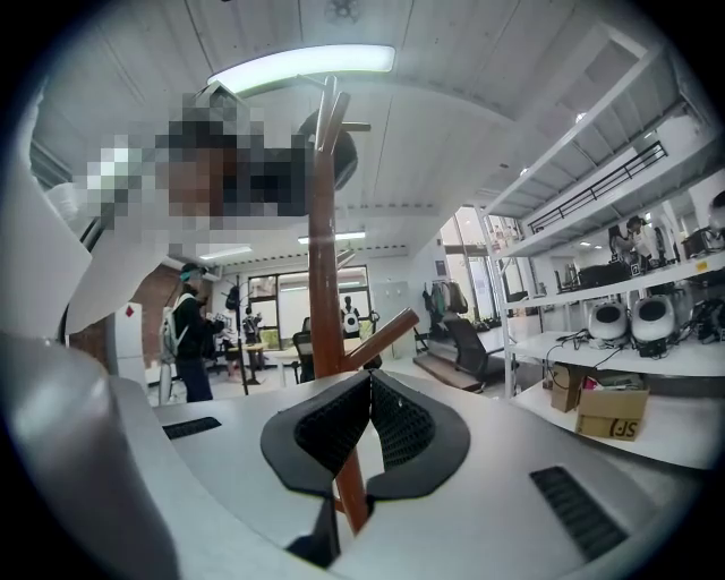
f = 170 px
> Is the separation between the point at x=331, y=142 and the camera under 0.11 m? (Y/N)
N
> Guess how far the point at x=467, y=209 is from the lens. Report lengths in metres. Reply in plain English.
About 4.91 m.
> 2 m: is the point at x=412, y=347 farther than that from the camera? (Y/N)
Y
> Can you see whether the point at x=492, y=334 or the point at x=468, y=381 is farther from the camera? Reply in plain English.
I'd go with the point at x=492, y=334.
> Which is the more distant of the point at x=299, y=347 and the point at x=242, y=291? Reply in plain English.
The point at x=242, y=291 is the farther one.
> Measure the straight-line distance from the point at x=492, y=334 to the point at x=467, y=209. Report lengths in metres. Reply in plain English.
My estimate is 4.03 m.
